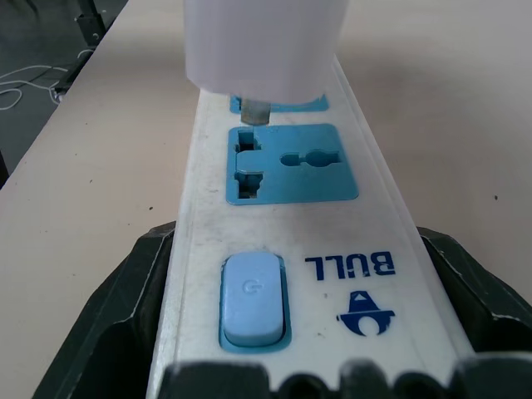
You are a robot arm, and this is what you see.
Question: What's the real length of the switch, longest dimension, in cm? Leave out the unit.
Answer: 1.8

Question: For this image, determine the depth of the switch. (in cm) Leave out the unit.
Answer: 6.3

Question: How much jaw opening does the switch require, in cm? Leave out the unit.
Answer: 1.2

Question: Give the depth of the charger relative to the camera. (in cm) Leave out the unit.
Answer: 5.7

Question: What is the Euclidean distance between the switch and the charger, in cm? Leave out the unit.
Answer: 4.7

